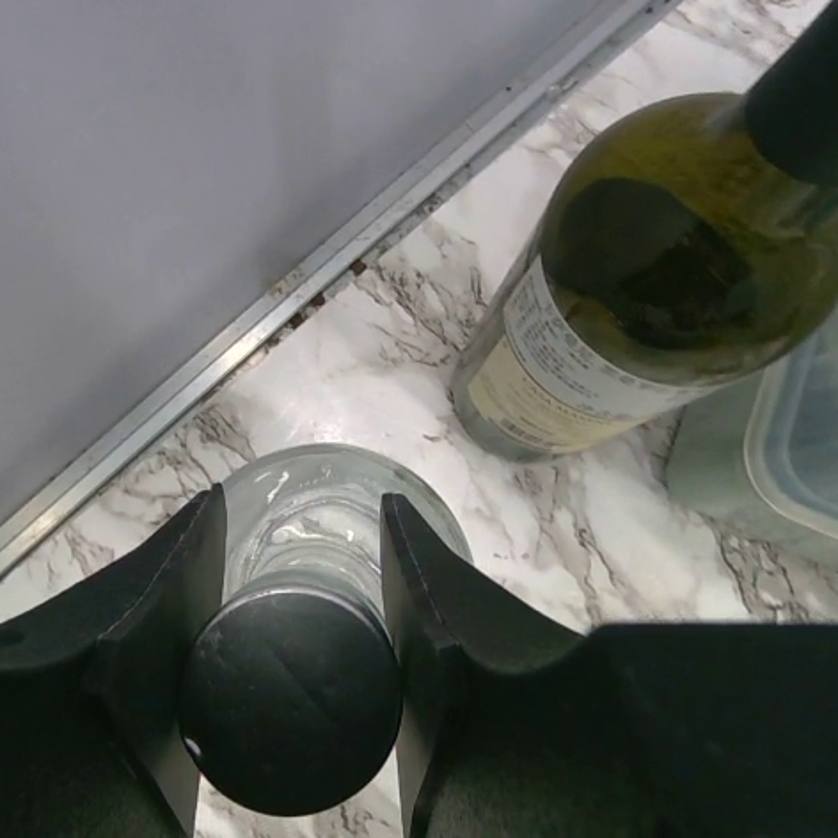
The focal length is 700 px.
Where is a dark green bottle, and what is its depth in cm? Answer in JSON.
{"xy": [693, 247], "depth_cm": 15.3}
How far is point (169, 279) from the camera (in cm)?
31.0
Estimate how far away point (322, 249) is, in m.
0.396
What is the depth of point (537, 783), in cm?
4.9
